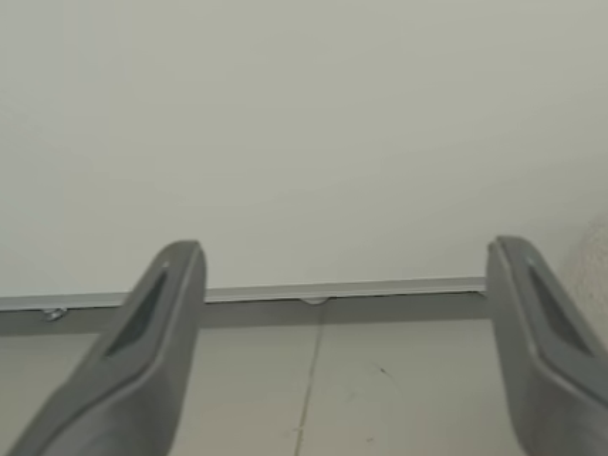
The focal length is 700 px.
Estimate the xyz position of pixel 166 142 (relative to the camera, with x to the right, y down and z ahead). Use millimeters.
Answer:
(-148, -92, 760)

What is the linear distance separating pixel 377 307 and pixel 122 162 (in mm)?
375

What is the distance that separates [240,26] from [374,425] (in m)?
0.441

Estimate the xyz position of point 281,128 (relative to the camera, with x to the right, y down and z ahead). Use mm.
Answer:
(-23, -105, 737)

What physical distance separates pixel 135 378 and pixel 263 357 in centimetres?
80.0

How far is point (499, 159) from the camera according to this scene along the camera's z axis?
2.410 feet

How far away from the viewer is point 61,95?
741 millimetres

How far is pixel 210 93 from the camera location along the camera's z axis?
723mm

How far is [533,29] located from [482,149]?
0.445 feet

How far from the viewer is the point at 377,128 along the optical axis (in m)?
0.727

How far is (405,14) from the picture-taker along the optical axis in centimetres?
66.0

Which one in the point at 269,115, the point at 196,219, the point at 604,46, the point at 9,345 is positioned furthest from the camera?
the point at 9,345

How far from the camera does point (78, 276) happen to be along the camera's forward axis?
87.3 cm

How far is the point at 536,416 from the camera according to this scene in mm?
83

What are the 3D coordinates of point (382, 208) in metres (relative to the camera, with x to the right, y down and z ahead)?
(0.089, -0.022, 0.779)

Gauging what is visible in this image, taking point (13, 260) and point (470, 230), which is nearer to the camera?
point (470, 230)

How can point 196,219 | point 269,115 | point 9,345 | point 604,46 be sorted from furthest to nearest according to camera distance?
point 9,345 > point 196,219 > point 269,115 > point 604,46

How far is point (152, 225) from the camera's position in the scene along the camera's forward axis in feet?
2.689

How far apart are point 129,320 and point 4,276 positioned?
86.4 centimetres

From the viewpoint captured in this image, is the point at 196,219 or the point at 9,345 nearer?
the point at 196,219

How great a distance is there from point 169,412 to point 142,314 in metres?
0.014

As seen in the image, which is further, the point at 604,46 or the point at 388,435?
the point at 388,435

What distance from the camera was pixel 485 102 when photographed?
2.297 feet
